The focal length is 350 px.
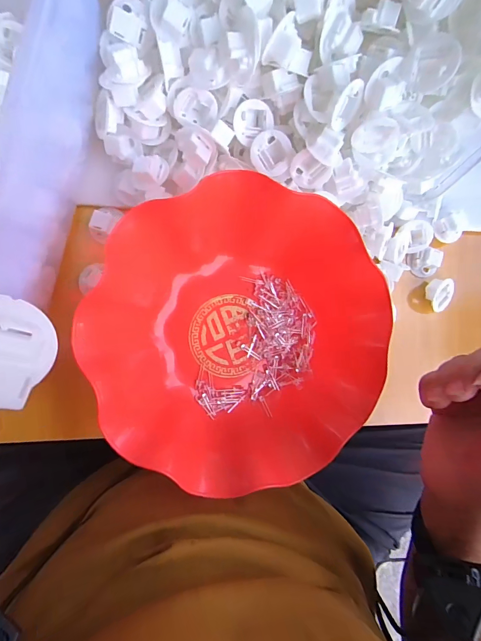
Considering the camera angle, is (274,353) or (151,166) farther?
(274,353)

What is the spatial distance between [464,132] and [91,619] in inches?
17.10

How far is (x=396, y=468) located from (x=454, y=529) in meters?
0.142

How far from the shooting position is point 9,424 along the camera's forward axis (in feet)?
0.959

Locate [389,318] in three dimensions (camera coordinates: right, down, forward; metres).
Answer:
(0.119, -0.002, 0.282)

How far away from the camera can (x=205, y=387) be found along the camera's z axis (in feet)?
1.024

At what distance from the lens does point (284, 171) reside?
29.2 cm

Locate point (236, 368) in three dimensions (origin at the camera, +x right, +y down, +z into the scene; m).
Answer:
(-0.004, 0.044, 0.319)

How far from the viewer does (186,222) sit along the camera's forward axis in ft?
0.852

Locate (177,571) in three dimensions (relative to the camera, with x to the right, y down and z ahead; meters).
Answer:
(-0.042, 0.168, 0.229)

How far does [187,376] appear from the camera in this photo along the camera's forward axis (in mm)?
309

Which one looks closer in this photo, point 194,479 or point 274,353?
point 194,479

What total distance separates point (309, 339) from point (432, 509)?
0.157m

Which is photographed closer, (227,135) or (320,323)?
(227,135)

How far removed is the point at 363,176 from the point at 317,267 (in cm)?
8.3

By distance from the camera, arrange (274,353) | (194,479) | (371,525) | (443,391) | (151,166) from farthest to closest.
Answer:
(371,525) > (274,353) > (151,166) > (194,479) > (443,391)

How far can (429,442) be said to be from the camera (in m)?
0.257

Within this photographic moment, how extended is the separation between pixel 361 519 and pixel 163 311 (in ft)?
1.039

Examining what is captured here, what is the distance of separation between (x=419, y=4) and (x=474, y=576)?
367 millimetres

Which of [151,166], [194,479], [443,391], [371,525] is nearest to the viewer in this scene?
[443,391]

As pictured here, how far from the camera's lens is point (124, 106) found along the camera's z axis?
10.87 inches

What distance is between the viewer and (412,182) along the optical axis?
31.1 cm

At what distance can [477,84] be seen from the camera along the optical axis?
249 mm
